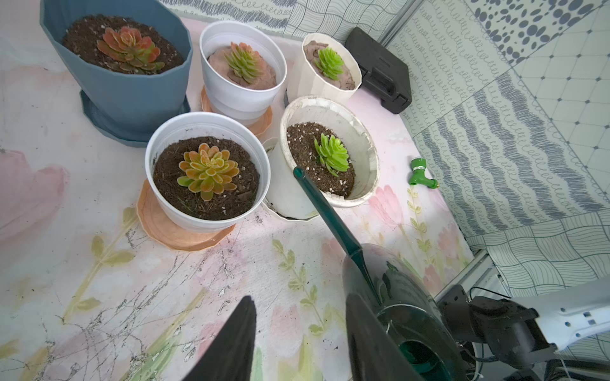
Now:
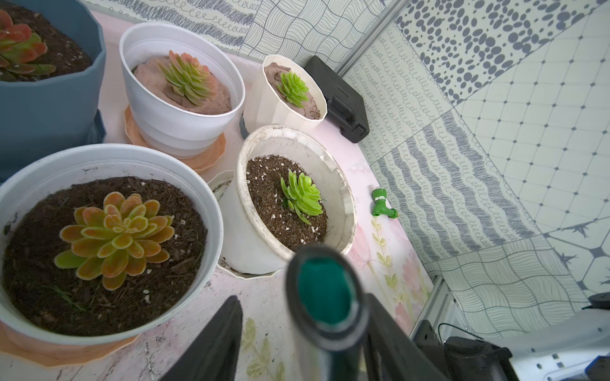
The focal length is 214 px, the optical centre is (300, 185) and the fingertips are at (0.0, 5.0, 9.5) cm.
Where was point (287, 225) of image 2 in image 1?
[319, 176]
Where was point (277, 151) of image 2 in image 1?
[313, 119]
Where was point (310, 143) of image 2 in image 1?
[341, 111]
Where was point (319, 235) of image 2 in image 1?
[346, 187]
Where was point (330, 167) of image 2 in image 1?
[358, 131]
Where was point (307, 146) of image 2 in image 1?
[338, 113]
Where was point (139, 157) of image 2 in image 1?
[216, 122]
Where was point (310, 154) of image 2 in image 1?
[342, 121]
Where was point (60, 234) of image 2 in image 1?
[179, 165]
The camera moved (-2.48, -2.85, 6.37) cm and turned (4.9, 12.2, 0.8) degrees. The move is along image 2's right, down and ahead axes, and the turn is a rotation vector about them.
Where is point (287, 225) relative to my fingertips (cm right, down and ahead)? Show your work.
Same point in image 1: (319, 176)
Lens distortion: small, but non-square pixels can throw off triangulation
Depth by eye ~ 25.1 cm
Right of the camera ~ -1.6 cm
Down from the camera ~ 4.4 cm
Offset = (right, down, depth) - fingertips = (-1.6, 4.4, 25.1) - (0.0, 5.0, 9.5) = (-1.6, -0.6, 15.6) cm
Would closing now pinch that exact spot? no
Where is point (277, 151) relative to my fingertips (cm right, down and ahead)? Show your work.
Same point in image 1: (313, 119)
Lens distortion: small, but non-square pixels can throw off triangulation
Depth by eye ~ 29.8 cm
Right of the camera ~ -3.2 cm
Down from the camera ~ -4.4 cm
Offset = (right, down, depth) - fingertips = (-3.2, -4.4, 29.8) - (0.0, 5.0, 9.5) = (-3.2, -9.4, 20.3) cm
Would closing now pinch that exact spot? no
